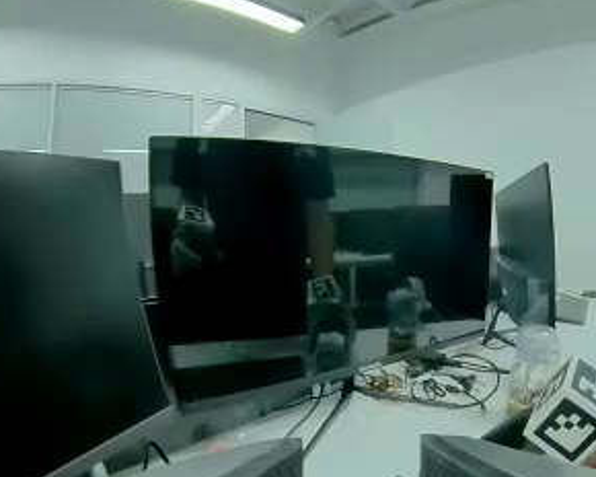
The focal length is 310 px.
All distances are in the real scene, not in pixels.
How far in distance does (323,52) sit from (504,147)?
2.528m

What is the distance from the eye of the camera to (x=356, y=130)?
3.451 metres

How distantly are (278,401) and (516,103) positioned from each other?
279.0cm

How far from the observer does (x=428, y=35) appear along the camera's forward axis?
9.089ft

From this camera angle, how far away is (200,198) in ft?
1.293

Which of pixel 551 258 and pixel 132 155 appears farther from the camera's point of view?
pixel 132 155

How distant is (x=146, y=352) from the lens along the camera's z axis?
0.351 m

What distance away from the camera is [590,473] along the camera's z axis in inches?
1.67

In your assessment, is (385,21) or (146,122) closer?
(146,122)

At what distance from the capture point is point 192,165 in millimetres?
390

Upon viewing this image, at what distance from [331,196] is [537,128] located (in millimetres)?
2497

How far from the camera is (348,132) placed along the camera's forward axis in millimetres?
3534

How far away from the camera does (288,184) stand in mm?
429

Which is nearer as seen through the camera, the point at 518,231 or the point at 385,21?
the point at 518,231

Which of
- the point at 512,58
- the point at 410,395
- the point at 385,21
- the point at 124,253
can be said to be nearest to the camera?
the point at 124,253

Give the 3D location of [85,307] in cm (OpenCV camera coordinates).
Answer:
(-22.8, 6.5, 30.4)

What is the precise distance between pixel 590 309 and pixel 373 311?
1.197m

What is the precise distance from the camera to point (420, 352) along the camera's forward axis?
0.523 meters

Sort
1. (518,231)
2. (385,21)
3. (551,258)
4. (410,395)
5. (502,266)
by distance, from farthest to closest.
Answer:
(385,21) → (502,266) → (518,231) → (410,395) → (551,258)

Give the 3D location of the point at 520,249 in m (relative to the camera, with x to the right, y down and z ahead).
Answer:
(0.549, 0.014, 0.645)

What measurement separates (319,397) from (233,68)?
10.757 feet

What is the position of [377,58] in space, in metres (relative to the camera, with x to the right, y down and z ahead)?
(0.817, -2.079, 3.276)

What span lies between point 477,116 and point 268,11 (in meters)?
1.936
